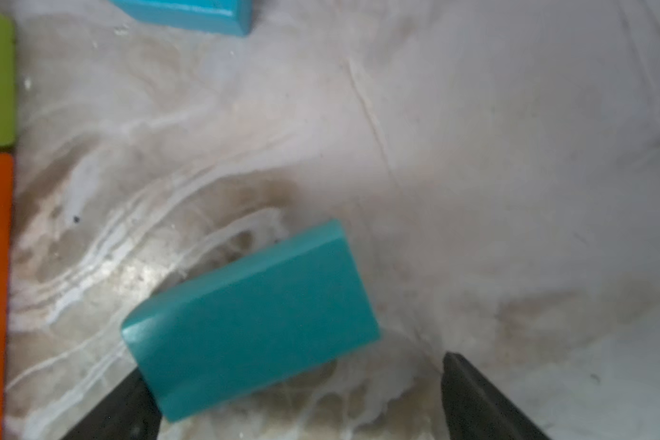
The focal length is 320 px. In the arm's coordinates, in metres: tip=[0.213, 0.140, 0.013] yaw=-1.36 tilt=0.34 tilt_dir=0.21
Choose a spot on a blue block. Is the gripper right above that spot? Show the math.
Blue block: at (253, 323)
Spot straight below the gripper: (307, 366)
Gap right in the image ≈ -0.014 m
Gap up in the image ≈ 0.021 m
Image right, in the arm's axes = (cos(yaw), sin(yaw)) = (cos(-1.36), sin(-1.36)) = (0.209, -0.978)
Image up, in the arm's axes = (-sin(yaw), cos(yaw)) = (0.978, 0.209)
Move = gap right · image right + gap up · image up = -0.014 · (0.209, -0.978) + 0.021 · (0.978, 0.209) = (0.018, 0.018) m
New position = tip + move = (0.213, 0.140) + (0.018, 0.018) = (0.231, 0.158) m
Length of the move = √(0.018² + 0.018²) = 0.025 m
Lined up (within 0.02 m)? 0.025 ≥ 0.02, so no
